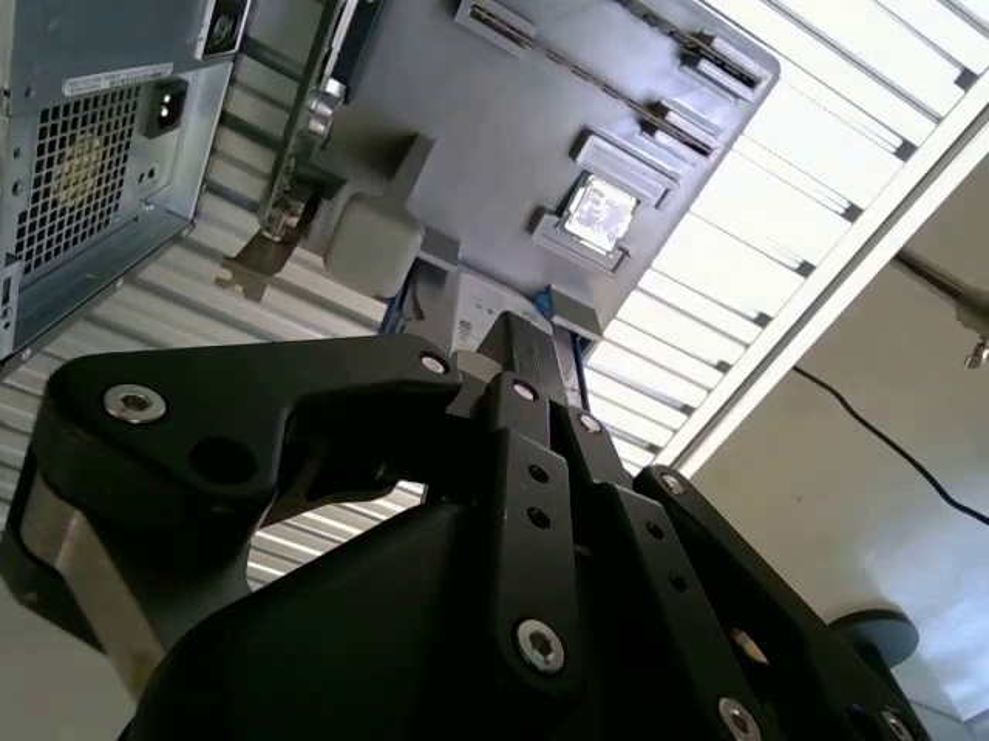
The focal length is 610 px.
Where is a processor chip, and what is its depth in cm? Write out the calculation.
Position in the image: (598, 215)
Opposite edges: (571, 199), (626, 230)
Size in pixels = sqrt((626 - 571)^2 + (230 - 199)^2) = 63 px
Actual size ≈ 3.6 cm
Depth = focal length * actual size / size in pixels = 610 * 3.6 / 63 = 34.9 cm
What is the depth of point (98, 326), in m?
0.389
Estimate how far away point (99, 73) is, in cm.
19.5
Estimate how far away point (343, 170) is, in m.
0.332
